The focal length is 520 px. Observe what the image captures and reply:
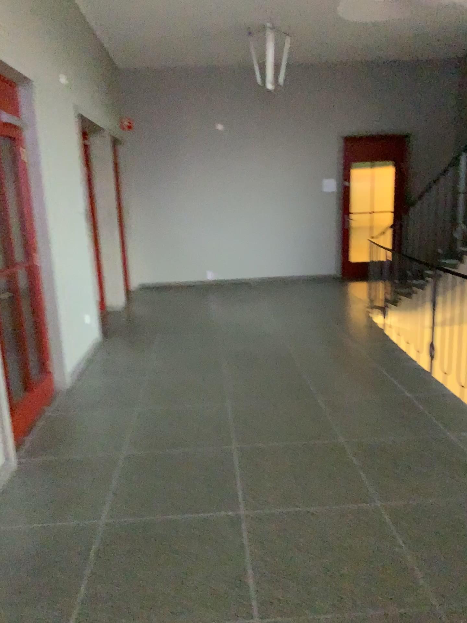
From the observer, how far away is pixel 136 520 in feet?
8.27

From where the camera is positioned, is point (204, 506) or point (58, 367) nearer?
point (204, 506)

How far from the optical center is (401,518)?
97.8 inches

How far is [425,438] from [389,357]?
1567mm

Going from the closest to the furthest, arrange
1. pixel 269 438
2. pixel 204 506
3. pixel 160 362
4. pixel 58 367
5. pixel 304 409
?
pixel 204 506 < pixel 269 438 < pixel 304 409 < pixel 58 367 < pixel 160 362

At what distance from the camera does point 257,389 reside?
416 cm

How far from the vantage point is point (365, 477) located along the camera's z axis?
2.86 meters

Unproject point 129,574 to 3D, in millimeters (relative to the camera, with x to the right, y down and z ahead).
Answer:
(-436, 1136, 2174)

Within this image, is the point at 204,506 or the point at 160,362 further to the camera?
the point at 160,362

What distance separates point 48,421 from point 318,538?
2.16 m

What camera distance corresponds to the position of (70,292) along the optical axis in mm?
4641

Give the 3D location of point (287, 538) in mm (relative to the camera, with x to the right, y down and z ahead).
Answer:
(250, 1068, 2365)

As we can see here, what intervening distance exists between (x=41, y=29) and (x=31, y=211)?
1.47 metres

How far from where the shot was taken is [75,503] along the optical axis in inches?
105

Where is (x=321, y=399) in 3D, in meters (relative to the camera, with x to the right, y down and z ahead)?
(0.68, 0.72, 3.93)

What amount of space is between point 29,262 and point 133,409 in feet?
4.27

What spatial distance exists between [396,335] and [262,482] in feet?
8.58

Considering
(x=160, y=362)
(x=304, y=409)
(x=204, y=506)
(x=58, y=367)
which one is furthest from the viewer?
(x=160, y=362)

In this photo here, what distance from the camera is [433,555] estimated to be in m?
2.22

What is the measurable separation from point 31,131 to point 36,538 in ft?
9.01

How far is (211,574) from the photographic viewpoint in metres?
2.16

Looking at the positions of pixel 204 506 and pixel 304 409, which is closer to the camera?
pixel 204 506

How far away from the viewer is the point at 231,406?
385 cm
